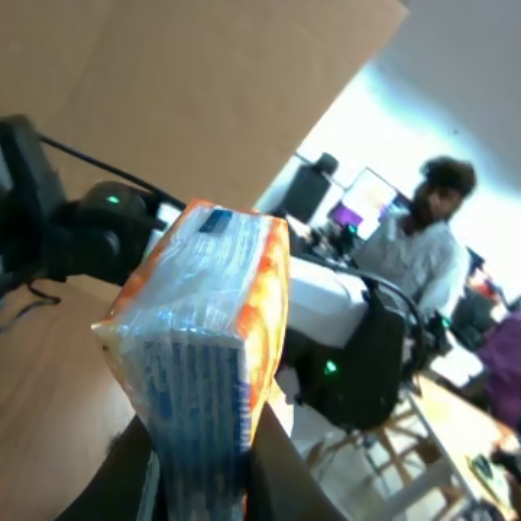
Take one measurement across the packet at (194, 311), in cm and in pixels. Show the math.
True size ~ 5.1 cm
Endpoints: (162, 465), (216, 207)
Apparent size = sqrt((216 - 162)**2 + (465 - 207)**2) = 264 px
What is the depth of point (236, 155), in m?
0.878
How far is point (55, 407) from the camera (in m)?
0.722
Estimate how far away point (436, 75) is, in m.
4.216
